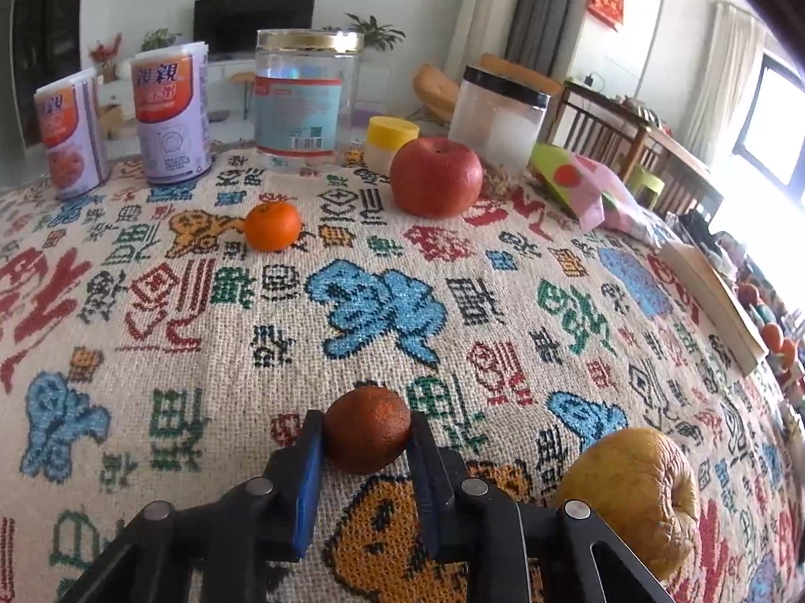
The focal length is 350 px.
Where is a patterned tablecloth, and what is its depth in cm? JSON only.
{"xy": [255, 310], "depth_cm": 16.6}
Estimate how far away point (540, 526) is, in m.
0.066
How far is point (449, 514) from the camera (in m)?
0.071
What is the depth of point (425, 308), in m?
0.186
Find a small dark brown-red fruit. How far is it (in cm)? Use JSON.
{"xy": [368, 429], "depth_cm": 10.4}
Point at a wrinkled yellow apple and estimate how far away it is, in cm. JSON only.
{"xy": [628, 502], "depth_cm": 7.7}
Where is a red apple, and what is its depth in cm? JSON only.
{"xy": [435, 177], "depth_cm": 21.6}
